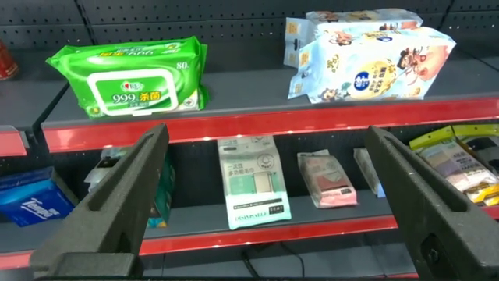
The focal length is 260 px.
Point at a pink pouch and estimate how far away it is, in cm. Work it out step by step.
Location: (327, 179)
Endpoints: (307, 187), (344, 171)
Span in the image = √((344 − 307)² + (187 − 171)²) = 40 px
True span ≈ 12.3 cm
Distance = focal length × true span / span in the image = 260 × 12.3 / 40 = 80.0 cm
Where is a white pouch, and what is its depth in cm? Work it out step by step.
Location: (253, 181)
Endpoints: (223, 184), (282, 175)
Span in the image = √((282 − 223)² + (184 − 175)²) = 60 px
True span ≈ 16.7 cm
Distance = focal length × true span / span in the image = 260 × 16.7 / 60 = 72.4 cm
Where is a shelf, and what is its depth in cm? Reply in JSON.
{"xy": [257, 123], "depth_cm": 43.1}
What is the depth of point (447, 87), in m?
0.473
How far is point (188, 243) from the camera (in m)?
0.675
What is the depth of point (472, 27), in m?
0.705
